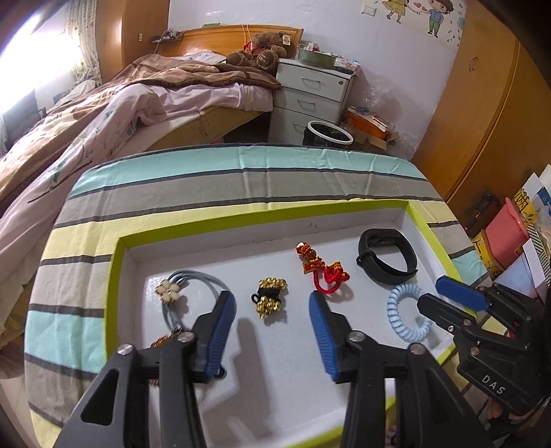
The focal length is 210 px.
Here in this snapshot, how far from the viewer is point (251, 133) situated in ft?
4.16

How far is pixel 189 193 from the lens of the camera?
0.20 metres

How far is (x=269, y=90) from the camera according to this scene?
36.71 inches

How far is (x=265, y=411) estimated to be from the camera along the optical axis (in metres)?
0.10

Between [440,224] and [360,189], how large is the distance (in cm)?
14.1

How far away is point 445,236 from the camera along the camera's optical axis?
0.735 ft

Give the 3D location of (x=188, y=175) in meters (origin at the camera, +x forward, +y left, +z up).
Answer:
(0.218, 0.096, 0.075)

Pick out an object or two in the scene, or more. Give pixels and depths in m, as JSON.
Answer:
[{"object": "tray", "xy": [116, 261], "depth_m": 0.117}, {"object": "gold charm", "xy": [269, 297], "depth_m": 0.135}]

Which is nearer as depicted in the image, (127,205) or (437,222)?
(127,205)

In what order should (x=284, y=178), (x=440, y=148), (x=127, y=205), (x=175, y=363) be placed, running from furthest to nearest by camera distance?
(x=440, y=148) > (x=284, y=178) > (x=127, y=205) > (x=175, y=363)

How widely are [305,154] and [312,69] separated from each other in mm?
940

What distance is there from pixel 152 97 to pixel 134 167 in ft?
1.52

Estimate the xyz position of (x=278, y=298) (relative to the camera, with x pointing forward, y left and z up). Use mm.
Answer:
(137, -3, -38)

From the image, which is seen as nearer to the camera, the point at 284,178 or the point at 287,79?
the point at 284,178

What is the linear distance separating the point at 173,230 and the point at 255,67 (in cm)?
123.9

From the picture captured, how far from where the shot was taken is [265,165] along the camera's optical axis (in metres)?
0.24

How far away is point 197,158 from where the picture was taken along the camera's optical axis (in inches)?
9.32

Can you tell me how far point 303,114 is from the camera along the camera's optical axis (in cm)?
103.5
